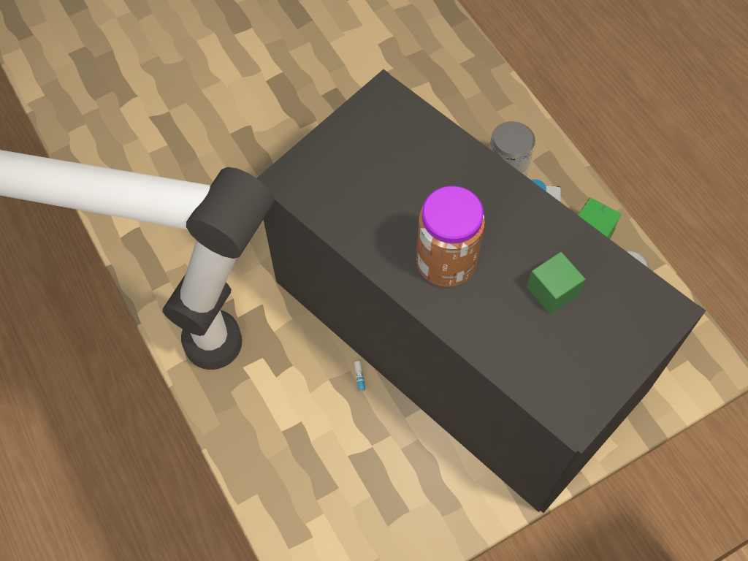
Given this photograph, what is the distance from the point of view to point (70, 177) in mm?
1066

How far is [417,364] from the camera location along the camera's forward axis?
4.260 feet

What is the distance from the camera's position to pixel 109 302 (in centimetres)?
237.9

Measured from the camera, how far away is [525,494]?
1.347 meters

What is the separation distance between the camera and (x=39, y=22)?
68.70 inches

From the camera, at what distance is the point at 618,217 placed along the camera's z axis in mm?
1490

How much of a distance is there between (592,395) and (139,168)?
2.776ft

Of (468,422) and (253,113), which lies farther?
(253,113)

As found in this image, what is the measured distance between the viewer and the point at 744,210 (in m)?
2.484

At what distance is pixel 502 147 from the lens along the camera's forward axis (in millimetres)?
1479

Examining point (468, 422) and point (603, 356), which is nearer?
point (603, 356)

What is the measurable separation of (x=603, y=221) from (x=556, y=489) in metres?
0.437

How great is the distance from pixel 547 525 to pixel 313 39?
113.7cm

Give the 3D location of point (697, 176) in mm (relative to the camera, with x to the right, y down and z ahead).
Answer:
(821, -264, 2530)

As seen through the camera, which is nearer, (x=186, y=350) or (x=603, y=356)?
(x=603, y=356)

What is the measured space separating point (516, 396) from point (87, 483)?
134.9cm

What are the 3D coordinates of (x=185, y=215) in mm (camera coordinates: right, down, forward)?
(-195, -67, 1031)
